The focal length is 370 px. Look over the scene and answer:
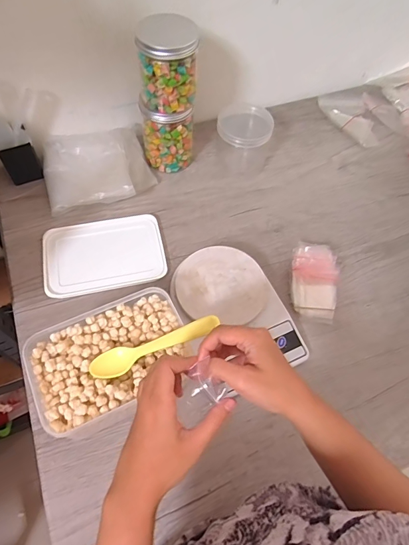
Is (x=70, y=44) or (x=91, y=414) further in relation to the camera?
(x=70, y=44)

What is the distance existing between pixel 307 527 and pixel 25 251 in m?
0.542

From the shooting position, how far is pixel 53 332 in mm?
453

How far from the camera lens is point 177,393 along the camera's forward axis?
1.180 ft

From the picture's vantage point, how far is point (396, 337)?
0.547m

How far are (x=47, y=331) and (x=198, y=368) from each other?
0.720 feet

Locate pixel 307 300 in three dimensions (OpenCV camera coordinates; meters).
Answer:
(0.159, 0.043, 0.568)

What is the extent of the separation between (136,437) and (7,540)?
3.440 feet

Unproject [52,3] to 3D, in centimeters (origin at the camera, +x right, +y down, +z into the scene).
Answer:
(-22.3, -39.4, 54.0)

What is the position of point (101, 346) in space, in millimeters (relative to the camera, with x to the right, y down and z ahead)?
(-123, 89, 444)

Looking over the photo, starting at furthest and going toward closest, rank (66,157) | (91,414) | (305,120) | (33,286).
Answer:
(305,120) > (66,157) > (33,286) > (91,414)

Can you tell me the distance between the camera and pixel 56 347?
44.4 cm

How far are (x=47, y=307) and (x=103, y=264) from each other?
10.7 cm

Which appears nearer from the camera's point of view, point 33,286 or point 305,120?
point 33,286

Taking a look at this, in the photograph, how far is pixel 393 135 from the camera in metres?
0.781

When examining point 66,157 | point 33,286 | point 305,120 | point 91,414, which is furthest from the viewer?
point 305,120

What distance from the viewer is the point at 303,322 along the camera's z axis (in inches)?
21.96

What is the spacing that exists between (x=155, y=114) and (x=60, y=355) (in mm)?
400

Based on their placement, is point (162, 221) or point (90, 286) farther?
point (162, 221)

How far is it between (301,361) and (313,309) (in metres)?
0.083

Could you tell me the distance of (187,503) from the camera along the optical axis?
17.43 inches

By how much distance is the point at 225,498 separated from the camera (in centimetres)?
44.7

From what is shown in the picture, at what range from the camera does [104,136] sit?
65.6cm
